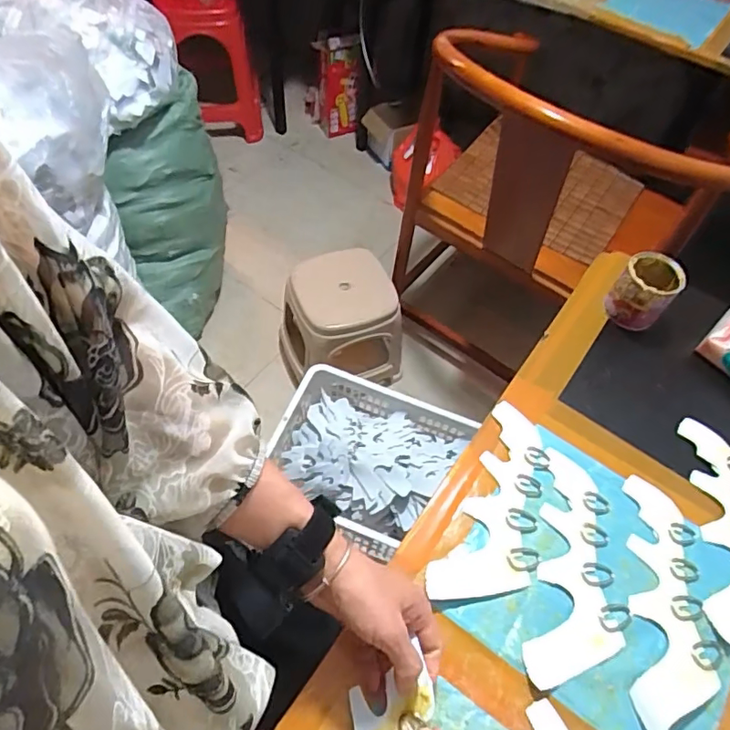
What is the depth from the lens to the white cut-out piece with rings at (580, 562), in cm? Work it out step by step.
Opposite edges: (574, 461), (546, 691)
Actual size parallel to the image plane ≈ 21.6 cm
Size in pixels = sqrt((574 - 546)^2 + (691 - 461)^2) = 232 px
Focal length ≈ 530 px
Distance from the camera = focal length * actual size / size in pixels = 530 * 21.6 / 232 = 49.3 cm
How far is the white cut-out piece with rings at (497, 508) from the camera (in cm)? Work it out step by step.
Opposite edges: (515, 407), (433, 602)
Actual size parallel to the image plane ≈ 20.6 cm
Size in pixels = sqrt((515 - 433)^2 + (602 - 407)^2) = 212 px
Distance from the camera = focal length * actual size / size in pixels = 530 * 20.6 / 212 = 51.5 cm
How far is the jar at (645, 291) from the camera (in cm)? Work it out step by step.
Opposite edges: (671, 257), (614, 323)
Actual size parallel to the image plane ≈ 10.5 cm
Size in pixels = sqrt((671 - 614)^2 + (323 - 257)^2) = 87 px
Distance from the camera = focal length * actual size / size in pixels = 530 * 10.5 / 87 = 64.0 cm
